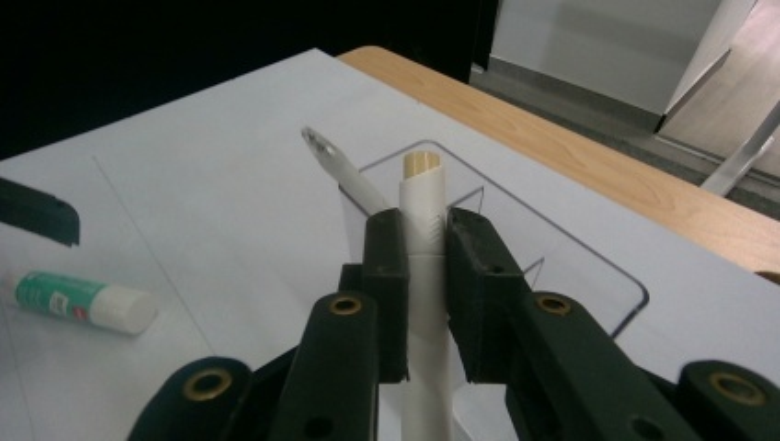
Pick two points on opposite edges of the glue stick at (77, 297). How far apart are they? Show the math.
True span ≈ 2.4 cm
Opposite edges: (73, 318), (82, 279)
Span in pixels = √((82 − 73)² + (318 − 279)²) = 40 px
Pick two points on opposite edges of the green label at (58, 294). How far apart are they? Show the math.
True span ≈ 2.4 cm
Opposite edges: (55, 313), (63, 276)
Span in pixels = √((63 − 55)² + (313 − 276)²) = 38 px
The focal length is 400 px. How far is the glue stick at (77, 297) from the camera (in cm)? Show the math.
Distance from the camera = focal length × true span / span in pixels = 400 × 2.4 / 40 = 24.0 cm
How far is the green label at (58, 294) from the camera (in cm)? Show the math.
Distance from the camera = focal length × true span / span in pixels = 400 × 2.4 / 38 = 25.3 cm
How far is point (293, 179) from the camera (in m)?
0.354
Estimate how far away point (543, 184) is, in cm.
34.2
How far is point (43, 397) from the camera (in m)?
0.224
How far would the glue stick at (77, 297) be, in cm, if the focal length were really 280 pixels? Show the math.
Distance from the camera = focal length × true span / span in pixels = 280 × 2.4 / 40 = 16.8 cm
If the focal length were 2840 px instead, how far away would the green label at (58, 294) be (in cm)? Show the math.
Distance from the camera = focal length × true span / span in pixels = 2840 × 2.4 / 38 = 179.4 cm
